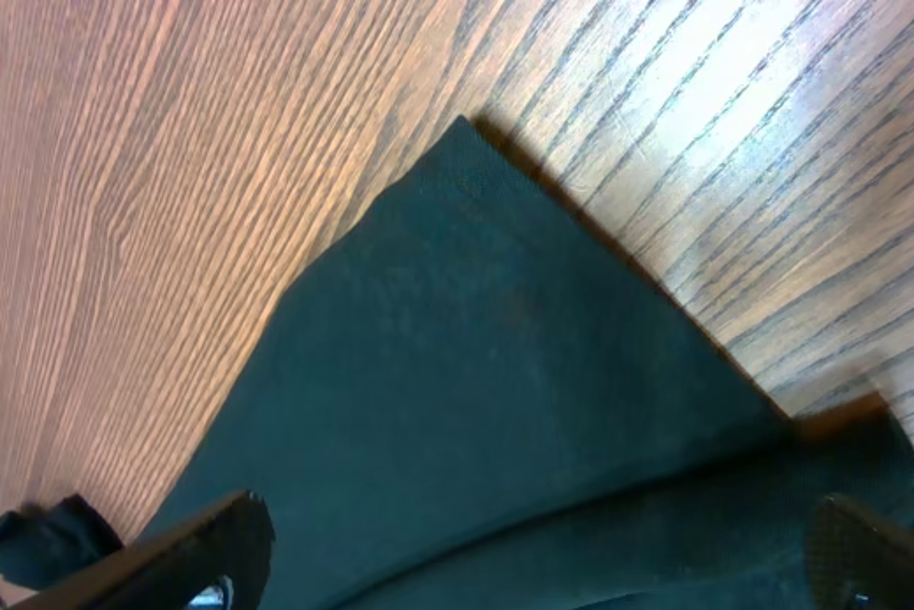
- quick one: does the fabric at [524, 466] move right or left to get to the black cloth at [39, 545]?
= left
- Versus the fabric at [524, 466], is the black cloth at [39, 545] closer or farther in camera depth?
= farther
